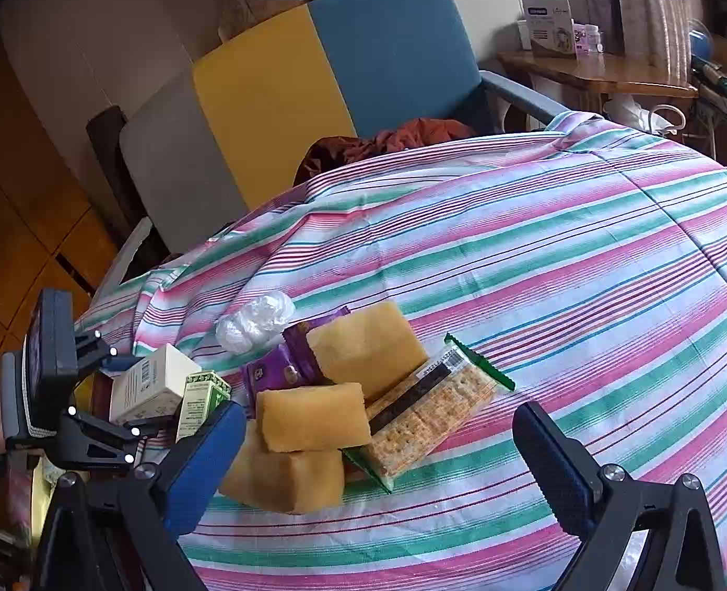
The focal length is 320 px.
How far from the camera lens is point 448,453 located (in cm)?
17.8

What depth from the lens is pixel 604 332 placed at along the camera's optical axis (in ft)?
0.612

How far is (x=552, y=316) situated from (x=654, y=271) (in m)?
0.118

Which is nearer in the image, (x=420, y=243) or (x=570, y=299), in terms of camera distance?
(x=570, y=299)

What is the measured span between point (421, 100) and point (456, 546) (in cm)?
88.0

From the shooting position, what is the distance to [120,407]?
22.6 cm

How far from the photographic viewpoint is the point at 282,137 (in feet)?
2.563

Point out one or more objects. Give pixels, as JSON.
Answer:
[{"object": "clear cracker packet", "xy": [433, 413]}]

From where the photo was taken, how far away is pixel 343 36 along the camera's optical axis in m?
0.622

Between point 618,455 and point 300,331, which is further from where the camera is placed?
point 300,331

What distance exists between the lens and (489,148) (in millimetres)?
397

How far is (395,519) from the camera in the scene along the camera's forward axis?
160 mm

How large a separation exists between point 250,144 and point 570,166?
2.573 ft

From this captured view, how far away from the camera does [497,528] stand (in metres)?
0.136

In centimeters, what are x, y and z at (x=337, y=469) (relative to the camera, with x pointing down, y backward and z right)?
(10.5, -17.4, -1.7)

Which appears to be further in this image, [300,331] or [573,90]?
[573,90]

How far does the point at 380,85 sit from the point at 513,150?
1.553 feet

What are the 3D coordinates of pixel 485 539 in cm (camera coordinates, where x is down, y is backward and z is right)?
(13.8, -13.4, 6.8)
